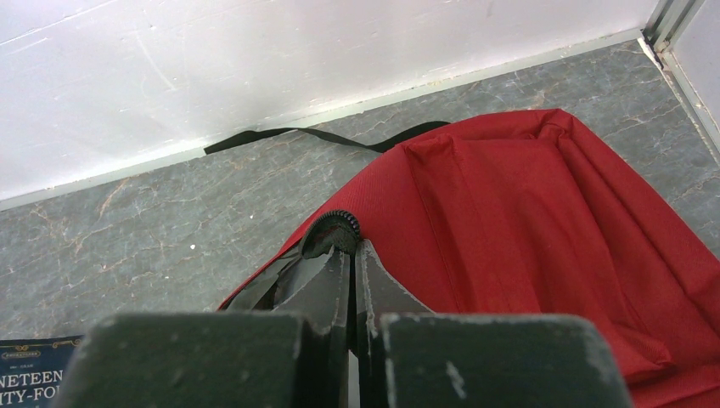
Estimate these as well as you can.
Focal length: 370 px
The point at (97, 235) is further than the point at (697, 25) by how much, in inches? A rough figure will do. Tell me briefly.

Estimated 6 in.

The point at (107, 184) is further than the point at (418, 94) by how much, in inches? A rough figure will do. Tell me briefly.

Estimated 4 in.

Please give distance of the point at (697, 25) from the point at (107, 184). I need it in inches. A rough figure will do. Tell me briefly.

About 34 in, straight-line.

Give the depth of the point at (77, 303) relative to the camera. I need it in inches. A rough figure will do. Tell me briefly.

Maybe 21 in.

